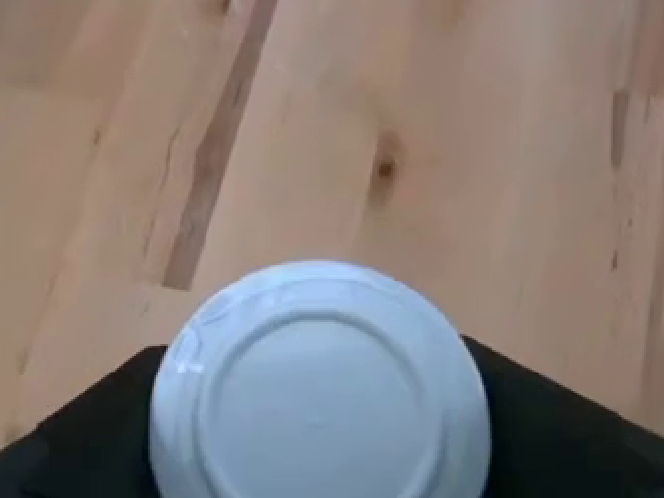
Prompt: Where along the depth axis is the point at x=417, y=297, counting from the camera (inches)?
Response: 3.6 inches.

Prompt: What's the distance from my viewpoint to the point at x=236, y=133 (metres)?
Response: 0.215 metres.

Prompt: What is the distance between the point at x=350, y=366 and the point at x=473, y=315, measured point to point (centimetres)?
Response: 12.2 centimetres.

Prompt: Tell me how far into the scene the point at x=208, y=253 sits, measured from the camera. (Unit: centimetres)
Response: 20.2 centimetres.

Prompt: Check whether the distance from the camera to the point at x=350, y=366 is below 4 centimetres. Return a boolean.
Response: False

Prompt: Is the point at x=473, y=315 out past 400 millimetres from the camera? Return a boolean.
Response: False

